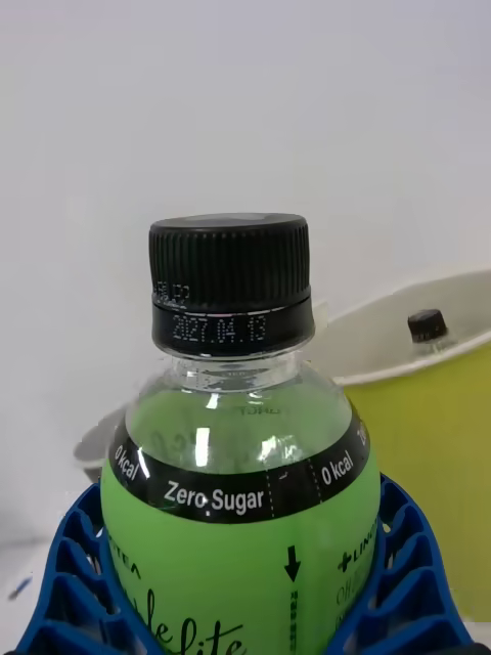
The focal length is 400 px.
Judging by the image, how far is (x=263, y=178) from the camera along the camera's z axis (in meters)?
0.419

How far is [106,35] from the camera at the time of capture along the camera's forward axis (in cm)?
42.1

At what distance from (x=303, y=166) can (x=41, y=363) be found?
446 mm

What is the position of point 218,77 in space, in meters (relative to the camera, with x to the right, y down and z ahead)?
(-0.026, -0.257, 0.406)

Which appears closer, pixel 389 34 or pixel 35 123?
pixel 389 34

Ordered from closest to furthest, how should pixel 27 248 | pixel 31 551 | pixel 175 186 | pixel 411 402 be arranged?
pixel 411 402 < pixel 175 186 < pixel 27 248 < pixel 31 551

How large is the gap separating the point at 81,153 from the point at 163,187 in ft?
0.358

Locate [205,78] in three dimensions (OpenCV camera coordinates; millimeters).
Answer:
(-40, -258, 410)

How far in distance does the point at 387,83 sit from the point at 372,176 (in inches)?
3.15

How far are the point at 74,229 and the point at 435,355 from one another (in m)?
0.432

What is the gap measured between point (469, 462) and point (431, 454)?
0.078 feet

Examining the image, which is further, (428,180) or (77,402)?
(77,402)

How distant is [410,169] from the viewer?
374 millimetres

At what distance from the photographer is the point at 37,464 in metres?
0.657

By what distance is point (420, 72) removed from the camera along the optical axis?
1.151 feet

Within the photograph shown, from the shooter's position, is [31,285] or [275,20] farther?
[31,285]

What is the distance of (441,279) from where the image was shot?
0.379 m

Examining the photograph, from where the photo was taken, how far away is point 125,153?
45.0 centimetres

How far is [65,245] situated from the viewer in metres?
0.499

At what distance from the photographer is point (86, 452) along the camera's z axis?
399 mm

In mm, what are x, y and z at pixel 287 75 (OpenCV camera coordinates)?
(43, -246, 386)

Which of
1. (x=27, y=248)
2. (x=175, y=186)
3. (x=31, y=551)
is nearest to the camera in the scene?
(x=175, y=186)

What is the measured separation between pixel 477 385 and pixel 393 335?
170mm
